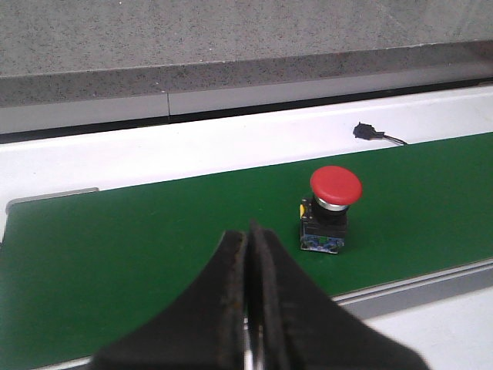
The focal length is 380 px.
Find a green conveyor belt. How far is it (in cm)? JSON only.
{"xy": [93, 262], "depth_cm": 30.8}
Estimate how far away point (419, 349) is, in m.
0.339
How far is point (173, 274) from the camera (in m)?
0.306
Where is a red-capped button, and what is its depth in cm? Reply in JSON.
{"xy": [334, 184], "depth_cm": 27.6}
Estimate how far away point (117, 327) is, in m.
0.273
